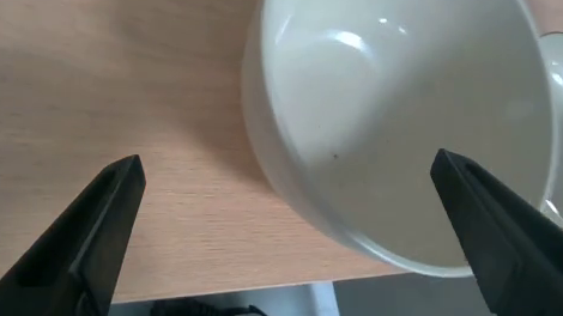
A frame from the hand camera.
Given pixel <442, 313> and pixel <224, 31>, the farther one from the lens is pixel <442, 313>.
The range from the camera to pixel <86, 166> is 18.1 cm.
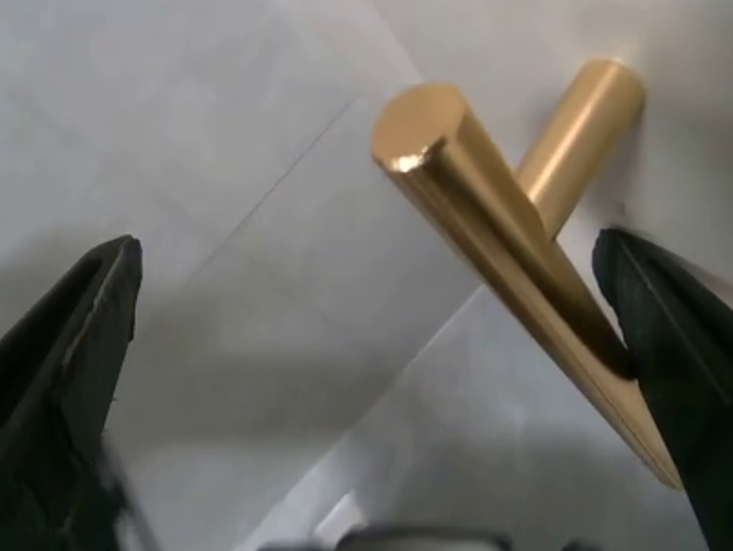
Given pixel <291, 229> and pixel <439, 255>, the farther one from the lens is pixel <439, 255>.
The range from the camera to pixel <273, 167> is 64.4 cm.
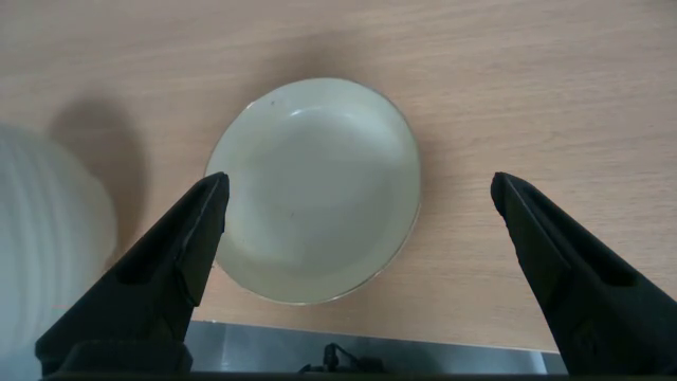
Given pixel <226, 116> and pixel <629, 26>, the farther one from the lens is pixel <226, 116>.
